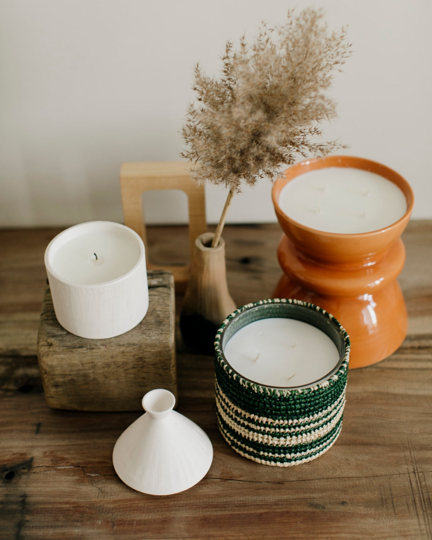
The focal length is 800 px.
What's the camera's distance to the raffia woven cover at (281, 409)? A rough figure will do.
Close to 0.69 meters.
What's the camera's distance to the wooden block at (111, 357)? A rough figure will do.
Close to 0.75 meters.
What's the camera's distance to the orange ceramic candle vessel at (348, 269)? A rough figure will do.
Close to 0.79 meters.
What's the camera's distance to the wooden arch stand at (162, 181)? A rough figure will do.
Close to 0.86 meters.
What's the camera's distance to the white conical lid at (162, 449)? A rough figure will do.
Close to 0.70 meters.
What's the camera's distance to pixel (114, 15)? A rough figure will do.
Close to 0.86 meters.
